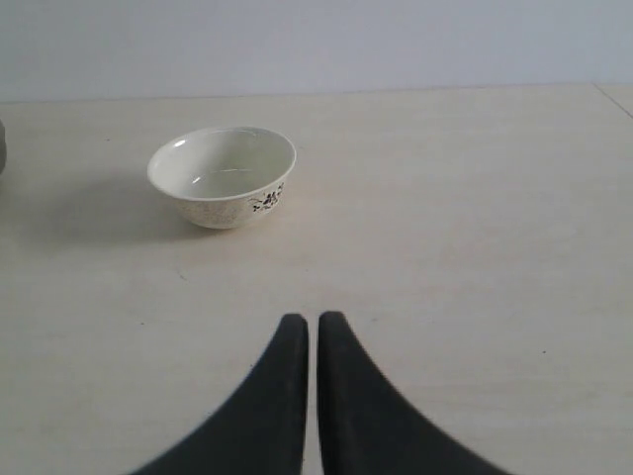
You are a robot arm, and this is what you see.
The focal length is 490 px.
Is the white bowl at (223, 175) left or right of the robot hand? left
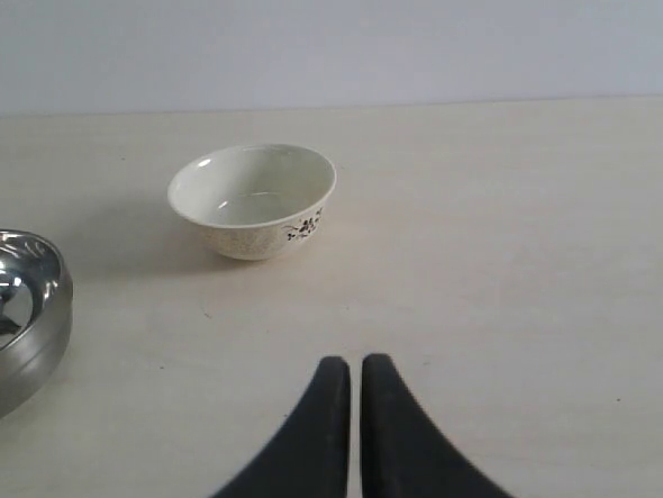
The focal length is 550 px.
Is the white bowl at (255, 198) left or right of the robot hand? left
